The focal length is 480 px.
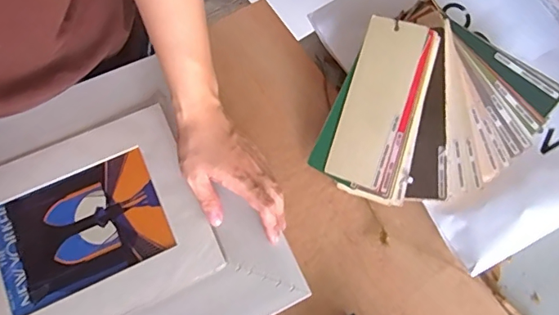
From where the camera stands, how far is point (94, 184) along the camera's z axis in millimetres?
535

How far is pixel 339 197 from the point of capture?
1.956 feet

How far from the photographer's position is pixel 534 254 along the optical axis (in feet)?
1.951

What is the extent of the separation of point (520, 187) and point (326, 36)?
29.9 centimetres

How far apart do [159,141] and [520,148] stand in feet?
1.381

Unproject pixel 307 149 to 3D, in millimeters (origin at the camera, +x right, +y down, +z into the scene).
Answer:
(36, -12, 602)

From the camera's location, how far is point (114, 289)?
0.513 metres

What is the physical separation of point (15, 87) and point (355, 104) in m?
0.364

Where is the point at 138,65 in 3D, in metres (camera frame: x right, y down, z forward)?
(-0.168, -0.110, 0.561)

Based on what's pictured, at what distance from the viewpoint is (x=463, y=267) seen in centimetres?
57.8

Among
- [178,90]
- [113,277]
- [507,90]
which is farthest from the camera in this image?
[507,90]

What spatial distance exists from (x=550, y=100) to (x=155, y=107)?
0.467 metres

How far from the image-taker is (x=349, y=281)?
1.868 ft

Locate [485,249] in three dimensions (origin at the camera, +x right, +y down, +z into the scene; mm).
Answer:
(239, 105, 562)

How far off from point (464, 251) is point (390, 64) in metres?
0.233

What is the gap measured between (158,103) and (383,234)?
0.310m

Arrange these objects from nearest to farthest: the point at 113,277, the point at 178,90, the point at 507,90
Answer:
the point at 178,90, the point at 113,277, the point at 507,90

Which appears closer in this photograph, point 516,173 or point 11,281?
point 11,281

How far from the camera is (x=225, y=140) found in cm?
49.7

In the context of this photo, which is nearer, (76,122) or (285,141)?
(76,122)

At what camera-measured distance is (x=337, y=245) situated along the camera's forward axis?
0.583 meters

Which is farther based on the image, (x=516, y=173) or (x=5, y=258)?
(x=516, y=173)

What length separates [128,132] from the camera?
549mm
